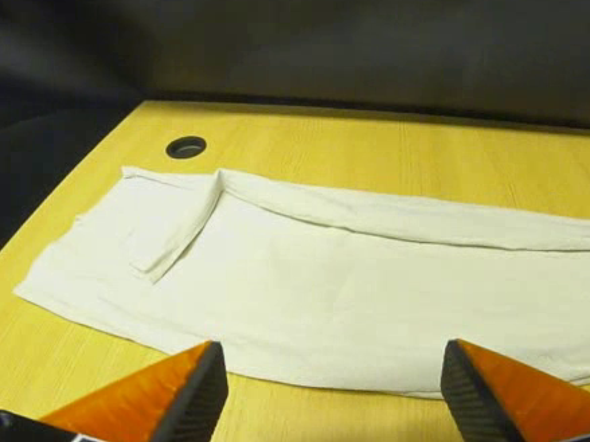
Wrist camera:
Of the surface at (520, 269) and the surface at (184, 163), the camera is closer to the surface at (520, 269).
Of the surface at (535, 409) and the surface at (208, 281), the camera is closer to the surface at (535, 409).
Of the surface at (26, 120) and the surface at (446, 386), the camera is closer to the surface at (446, 386).
